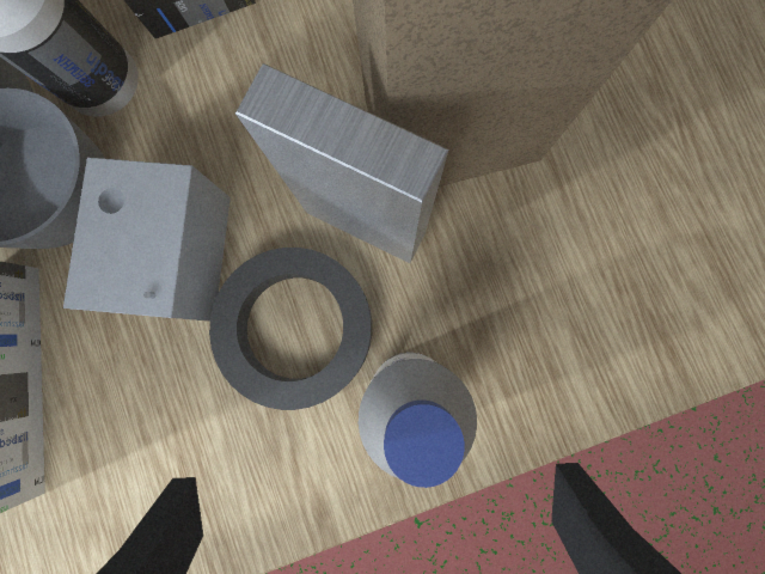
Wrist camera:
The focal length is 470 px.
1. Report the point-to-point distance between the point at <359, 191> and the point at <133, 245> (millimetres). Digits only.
161
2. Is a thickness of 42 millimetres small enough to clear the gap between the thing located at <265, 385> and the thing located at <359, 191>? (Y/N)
N
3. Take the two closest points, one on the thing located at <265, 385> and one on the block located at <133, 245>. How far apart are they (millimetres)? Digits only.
6
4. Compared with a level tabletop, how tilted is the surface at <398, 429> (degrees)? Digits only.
0
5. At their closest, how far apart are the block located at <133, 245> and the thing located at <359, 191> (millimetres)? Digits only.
62
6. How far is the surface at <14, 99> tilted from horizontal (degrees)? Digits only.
83
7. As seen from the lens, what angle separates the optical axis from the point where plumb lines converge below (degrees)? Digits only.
6
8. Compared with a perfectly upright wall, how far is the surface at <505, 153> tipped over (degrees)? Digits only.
0
